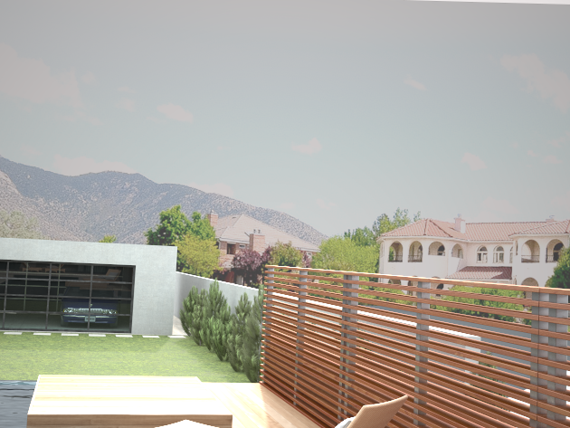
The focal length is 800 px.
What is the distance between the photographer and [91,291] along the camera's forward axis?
81.4 ft

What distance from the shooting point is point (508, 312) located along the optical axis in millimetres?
5279

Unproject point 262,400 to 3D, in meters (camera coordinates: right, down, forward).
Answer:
(-0.29, 2.43, 10.50)

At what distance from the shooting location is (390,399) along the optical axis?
7293mm

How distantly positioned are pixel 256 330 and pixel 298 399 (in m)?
5.56

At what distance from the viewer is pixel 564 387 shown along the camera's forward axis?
15.8 ft

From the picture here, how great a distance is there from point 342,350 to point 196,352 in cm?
1283

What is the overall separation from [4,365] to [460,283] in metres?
13.2

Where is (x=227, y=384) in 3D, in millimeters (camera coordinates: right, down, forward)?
(-835, 2467, 11674)

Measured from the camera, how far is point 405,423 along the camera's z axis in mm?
6765

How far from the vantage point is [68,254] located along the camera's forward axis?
80.4 feet

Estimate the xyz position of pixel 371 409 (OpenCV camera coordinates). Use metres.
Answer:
(0.62, 1.41, 5.81)

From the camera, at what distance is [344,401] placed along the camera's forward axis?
849 cm

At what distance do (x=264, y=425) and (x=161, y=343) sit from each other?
14.2 meters

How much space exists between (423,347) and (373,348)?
0.97 meters

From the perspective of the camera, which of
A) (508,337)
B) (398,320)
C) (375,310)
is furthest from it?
(398,320)

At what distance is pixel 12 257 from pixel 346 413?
1816 centimetres

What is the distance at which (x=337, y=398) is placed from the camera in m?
8.73

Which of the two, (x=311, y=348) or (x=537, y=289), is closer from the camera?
(x=537, y=289)

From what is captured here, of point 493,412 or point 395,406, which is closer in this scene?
point 493,412

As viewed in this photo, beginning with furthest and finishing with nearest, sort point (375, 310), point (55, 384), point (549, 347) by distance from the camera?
point (55, 384) → point (375, 310) → point (549, 347)

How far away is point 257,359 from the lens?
1550cm

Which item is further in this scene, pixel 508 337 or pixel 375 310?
pixel 375 310
